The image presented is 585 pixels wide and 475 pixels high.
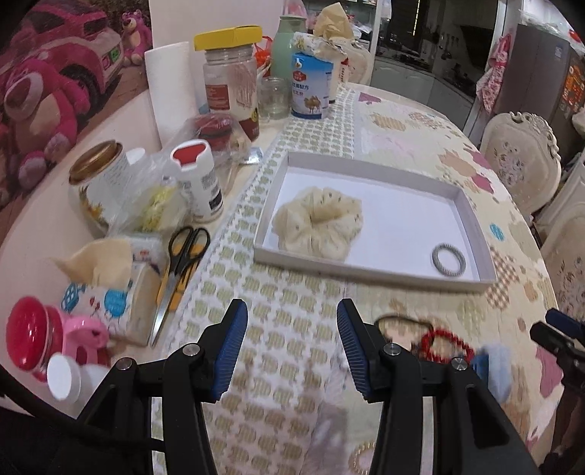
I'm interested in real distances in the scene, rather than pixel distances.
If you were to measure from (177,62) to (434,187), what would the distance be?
49.9cm

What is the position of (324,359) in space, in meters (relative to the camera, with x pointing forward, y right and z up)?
(0.213, 0.032, -0.122)

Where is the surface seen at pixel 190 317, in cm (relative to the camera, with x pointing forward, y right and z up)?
(23.1, -11.2, -8.7)

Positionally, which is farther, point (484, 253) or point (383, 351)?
point (484, 253)

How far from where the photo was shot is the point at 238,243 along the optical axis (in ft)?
0.966

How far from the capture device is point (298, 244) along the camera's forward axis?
0.263 metres

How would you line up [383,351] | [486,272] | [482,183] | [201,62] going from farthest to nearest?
[482,183]
[201,62]
[486,272]
[383,351]

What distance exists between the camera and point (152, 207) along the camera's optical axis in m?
0.268

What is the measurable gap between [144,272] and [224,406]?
16.5 centimetres

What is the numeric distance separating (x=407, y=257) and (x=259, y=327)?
209mm

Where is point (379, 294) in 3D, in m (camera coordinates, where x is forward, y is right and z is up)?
(0.260, 0.103, -0.067)

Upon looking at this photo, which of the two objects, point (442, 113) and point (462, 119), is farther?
point (442, 113)

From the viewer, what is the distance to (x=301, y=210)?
0.957ft

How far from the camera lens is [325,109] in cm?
54.1

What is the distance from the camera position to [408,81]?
2.418 metres

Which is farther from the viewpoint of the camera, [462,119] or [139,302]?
[462,119]

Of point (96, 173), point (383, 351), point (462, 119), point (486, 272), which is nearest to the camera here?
point (383, 351)

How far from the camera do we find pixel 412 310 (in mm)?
246

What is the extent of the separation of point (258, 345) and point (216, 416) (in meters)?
0.089

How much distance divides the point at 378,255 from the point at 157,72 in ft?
1.457

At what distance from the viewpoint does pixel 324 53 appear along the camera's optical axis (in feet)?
1.292

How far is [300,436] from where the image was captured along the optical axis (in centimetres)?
16.1

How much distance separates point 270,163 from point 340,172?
0.410 feet
